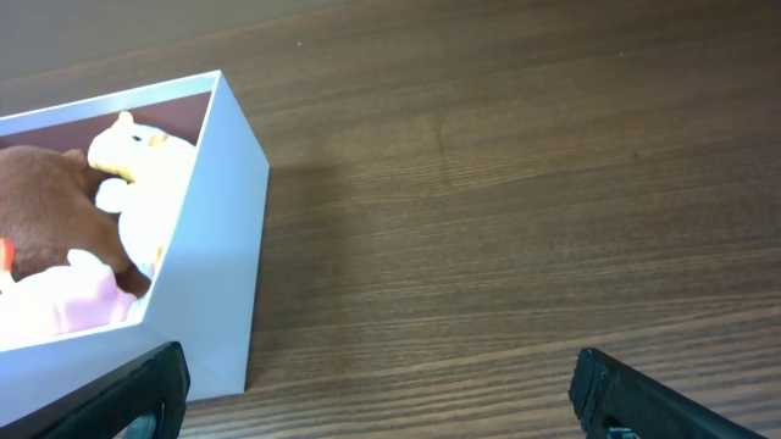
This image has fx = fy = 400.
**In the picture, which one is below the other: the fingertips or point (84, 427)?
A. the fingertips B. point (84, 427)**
B

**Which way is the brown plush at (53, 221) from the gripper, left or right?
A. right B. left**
B

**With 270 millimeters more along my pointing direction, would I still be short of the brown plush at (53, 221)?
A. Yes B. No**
B

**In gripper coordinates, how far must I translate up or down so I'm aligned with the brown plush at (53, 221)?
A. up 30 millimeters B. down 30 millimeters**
B

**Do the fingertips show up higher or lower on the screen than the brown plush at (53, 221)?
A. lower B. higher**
A

